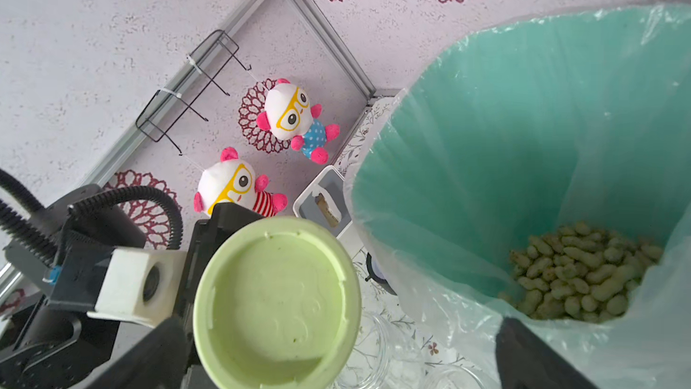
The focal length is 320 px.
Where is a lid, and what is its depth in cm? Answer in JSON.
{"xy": [277, 311], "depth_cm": 14.7}
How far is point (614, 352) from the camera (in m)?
0.129
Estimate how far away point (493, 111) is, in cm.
32.3
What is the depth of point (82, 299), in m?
0.164
